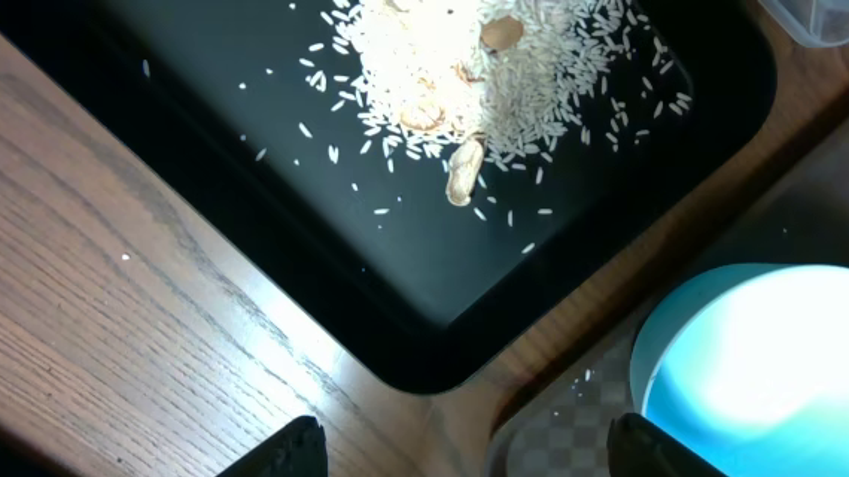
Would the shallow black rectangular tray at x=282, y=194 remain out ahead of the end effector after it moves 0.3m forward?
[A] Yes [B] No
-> [B] No
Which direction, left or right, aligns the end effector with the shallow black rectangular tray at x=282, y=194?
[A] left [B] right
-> [A] left
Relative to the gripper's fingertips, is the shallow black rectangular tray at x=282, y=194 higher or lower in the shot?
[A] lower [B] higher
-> [B] higher
